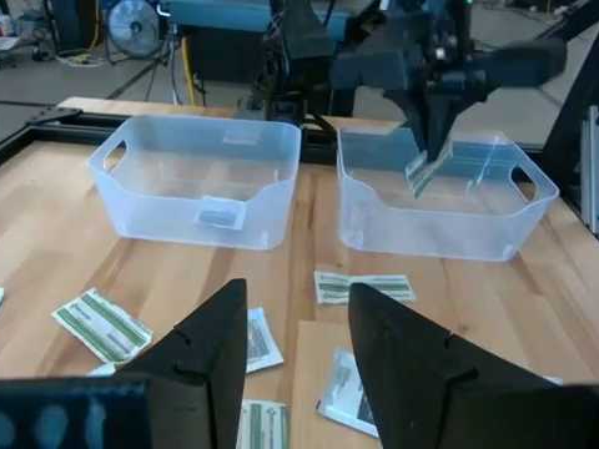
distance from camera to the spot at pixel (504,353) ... 32.5 cm
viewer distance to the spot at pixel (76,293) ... 33.2 cm
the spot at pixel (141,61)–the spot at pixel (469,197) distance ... 374.6 cm
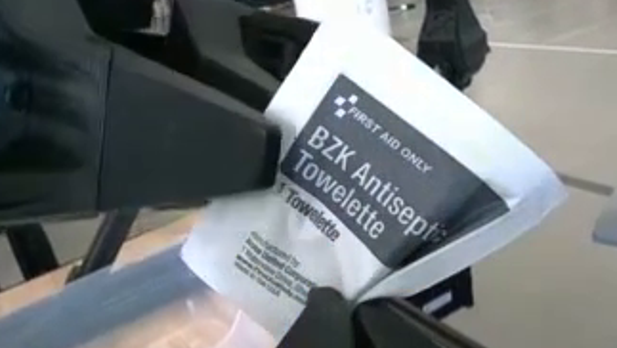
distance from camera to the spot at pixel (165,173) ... 11.0 cm
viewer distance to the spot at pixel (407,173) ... 10.5 cm
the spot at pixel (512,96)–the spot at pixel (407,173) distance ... 348.0 cm
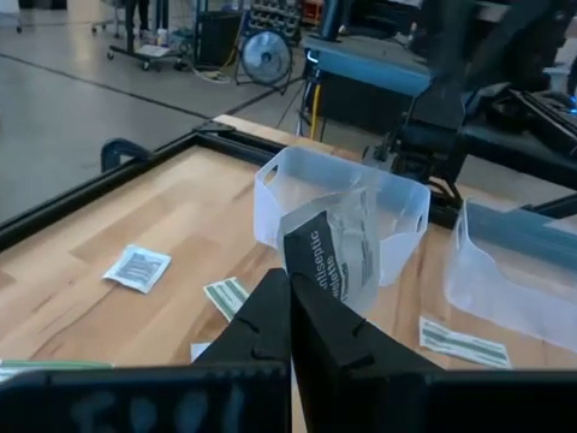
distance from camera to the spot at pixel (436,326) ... 41.5 cm
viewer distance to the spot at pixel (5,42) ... 395.1 cm
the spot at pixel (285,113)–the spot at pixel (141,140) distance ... 131.5 cm
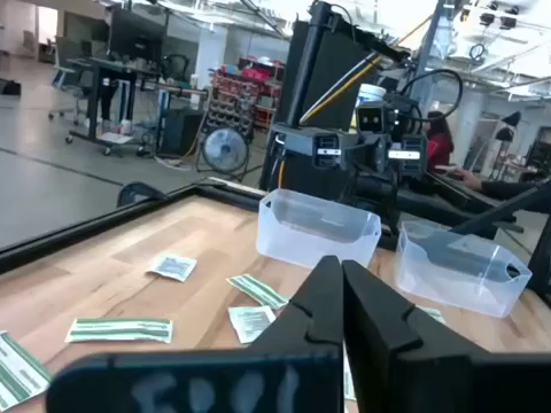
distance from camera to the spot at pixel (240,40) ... 379.7 cm
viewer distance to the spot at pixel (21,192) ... 240.6 cm
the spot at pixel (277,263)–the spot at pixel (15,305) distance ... 26.0 cm
